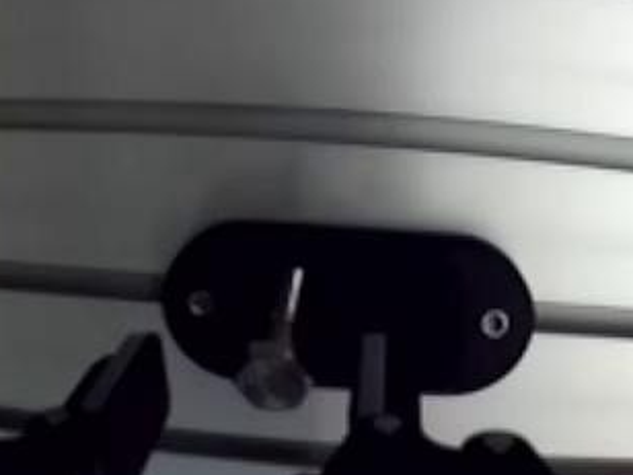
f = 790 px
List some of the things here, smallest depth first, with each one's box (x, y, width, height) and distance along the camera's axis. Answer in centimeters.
black oval mounting plate: [162, 222, 372, 173]; 21.6 cm
metal bolt: [481, 308, 29, 31]; 22.1 cm

